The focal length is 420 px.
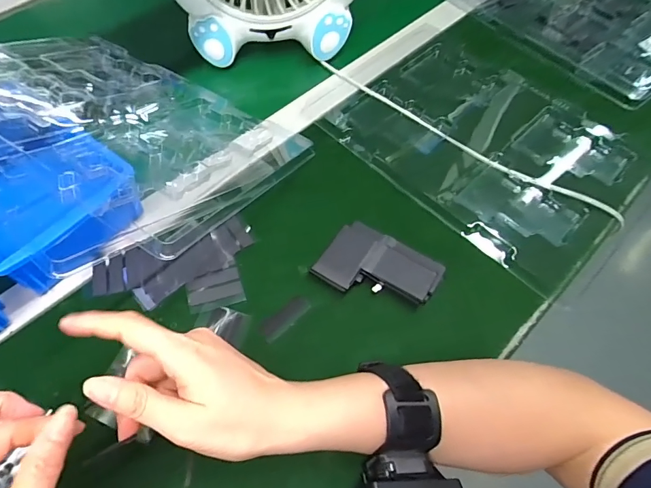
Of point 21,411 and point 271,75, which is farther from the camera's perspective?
point 271,75

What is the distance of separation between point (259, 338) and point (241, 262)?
7.8 centimetres

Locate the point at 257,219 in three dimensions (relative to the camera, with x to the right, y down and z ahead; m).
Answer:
(-0.069, -0.025, 0.415)

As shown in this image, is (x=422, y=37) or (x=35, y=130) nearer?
(x=35, y=130)

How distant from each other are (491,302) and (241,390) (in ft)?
0.80

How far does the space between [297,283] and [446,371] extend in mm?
150

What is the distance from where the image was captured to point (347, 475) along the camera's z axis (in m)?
0.29

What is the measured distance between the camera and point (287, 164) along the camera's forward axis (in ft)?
1.44

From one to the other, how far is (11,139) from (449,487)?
432mm

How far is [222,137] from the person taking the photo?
0.44 metres

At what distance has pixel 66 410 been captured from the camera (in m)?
0.21

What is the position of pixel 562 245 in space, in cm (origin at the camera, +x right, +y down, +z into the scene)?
(23.2, 0.1, 43.6)

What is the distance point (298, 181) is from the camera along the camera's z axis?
44.4 centimetres

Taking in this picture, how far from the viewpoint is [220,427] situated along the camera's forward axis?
22.8 cm

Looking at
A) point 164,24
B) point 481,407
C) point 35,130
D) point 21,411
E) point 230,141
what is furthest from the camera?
point 164,24

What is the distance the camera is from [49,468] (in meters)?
0.20

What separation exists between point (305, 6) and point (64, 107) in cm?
29.4

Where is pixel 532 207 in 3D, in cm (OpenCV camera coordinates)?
(22.2, -3.9, 47.3)

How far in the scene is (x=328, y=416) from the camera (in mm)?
254

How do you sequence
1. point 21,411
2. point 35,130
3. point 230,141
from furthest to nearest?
point 230,141 → point 35,130 → point 21,411

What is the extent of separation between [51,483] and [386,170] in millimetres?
386

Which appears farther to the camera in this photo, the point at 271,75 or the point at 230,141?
the point at 271,75

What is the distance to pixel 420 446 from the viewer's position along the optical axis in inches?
10.48
